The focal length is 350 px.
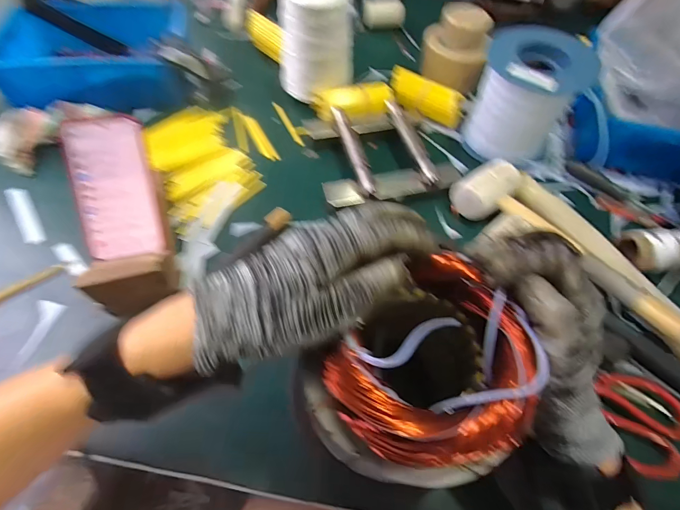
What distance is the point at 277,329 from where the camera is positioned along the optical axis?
0.18 meters

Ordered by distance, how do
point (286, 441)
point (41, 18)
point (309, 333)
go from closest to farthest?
point (309, 333) < point (286, 441) < point (41, 18)

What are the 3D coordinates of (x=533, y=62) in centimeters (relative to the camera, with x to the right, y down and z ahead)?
(27.0, -26.9, 48.8)

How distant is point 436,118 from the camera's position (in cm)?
59.6

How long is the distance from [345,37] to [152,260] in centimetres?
44.4

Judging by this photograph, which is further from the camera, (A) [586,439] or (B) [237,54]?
(B) [237,54]

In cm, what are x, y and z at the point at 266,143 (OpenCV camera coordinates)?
(-11.8, -17.8, 55.7)

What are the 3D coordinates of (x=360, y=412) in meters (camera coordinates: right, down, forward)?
(0.011, 0.091, 0.200)

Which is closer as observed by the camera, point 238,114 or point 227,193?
point 227,193

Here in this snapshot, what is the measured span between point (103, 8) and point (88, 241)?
0.48 metres

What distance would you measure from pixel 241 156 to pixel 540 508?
1.768 ft

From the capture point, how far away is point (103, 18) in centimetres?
61.6

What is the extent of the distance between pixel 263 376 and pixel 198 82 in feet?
1.75

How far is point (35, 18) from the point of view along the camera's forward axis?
0.61 metres

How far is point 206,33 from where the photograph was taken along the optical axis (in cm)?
68.5

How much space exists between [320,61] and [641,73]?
0.47 meters

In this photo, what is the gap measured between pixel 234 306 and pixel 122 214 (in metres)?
0.31

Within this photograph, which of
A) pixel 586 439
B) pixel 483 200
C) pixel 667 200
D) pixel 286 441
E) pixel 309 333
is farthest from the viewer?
pixel 667 200

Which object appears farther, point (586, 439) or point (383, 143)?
point (383, 143)

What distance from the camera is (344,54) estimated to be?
566 millimetres

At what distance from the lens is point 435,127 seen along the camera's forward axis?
0.59m

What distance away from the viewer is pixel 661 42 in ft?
1.60

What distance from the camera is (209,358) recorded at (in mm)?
177
